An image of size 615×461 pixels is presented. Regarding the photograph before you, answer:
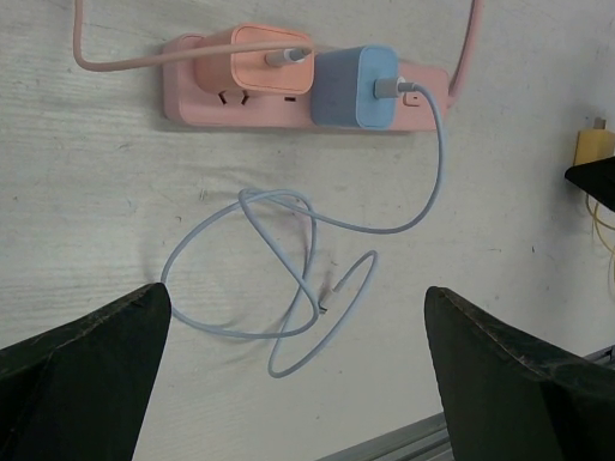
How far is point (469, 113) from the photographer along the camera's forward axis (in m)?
0.404

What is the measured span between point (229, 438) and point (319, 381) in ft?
0.251

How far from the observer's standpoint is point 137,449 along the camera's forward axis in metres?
0.271

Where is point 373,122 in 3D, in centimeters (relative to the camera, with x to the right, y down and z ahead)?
(3.5, -5.7, 25.0)

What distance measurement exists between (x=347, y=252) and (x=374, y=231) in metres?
0.029

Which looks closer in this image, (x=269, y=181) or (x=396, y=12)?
(x=269, y=181)

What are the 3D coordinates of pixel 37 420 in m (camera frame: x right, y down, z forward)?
(-0.047, 0.033, 0.081)

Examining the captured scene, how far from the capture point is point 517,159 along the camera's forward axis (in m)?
0.456

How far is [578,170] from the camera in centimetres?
49.3

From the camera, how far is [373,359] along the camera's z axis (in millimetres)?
377

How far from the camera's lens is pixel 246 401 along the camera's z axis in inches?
12.27

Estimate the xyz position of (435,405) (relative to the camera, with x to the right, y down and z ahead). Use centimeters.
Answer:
(12.1, 16.5, 43.6)

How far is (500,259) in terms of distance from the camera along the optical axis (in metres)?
0.463

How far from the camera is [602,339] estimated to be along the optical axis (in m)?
0.640

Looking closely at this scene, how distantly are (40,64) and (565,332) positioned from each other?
23.55 inches

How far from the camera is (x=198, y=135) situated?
0.268 meters

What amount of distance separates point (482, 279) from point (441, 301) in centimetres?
34.6

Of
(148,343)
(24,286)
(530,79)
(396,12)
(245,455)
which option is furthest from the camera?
(530,79)

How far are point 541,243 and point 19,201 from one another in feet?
1.581

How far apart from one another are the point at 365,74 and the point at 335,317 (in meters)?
0.179

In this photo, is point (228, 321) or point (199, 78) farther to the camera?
point (228, 321)

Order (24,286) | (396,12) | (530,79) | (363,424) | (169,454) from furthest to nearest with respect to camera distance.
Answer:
(530,79) > (363,424) > (396,12) > (169,454) > (24,286)

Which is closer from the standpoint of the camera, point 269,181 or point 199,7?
point 199,7
